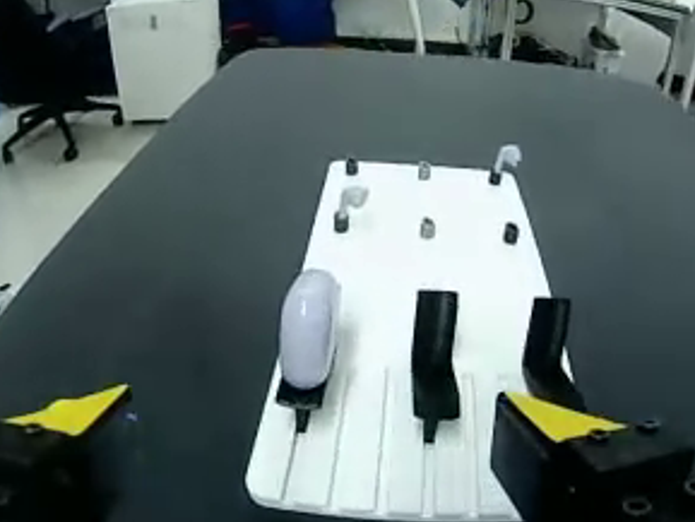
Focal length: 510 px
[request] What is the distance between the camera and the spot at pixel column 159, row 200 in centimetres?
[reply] 39.6
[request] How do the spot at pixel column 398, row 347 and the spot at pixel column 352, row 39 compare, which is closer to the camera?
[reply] spot at pixel column 398, row 347
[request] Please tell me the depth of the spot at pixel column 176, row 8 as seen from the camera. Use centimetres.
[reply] 189.8
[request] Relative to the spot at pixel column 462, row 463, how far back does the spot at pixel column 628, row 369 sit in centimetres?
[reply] 4.7
